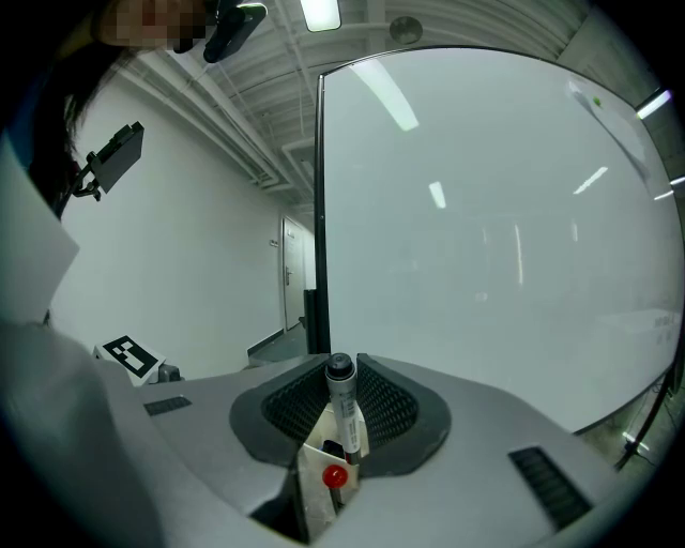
### whiteboard visible? Answer yes or no.
Yes

